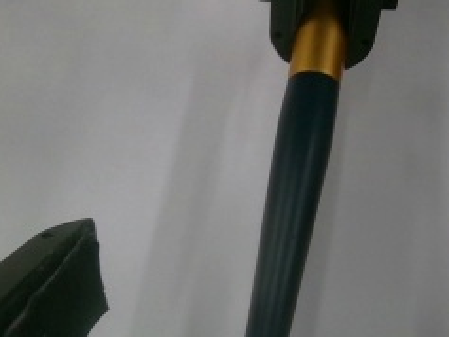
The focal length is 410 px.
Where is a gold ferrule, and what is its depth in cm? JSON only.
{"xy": [319, 44], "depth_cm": 12.5}
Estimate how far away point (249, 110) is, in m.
0.196
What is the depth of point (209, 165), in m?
0.187
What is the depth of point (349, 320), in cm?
17.1
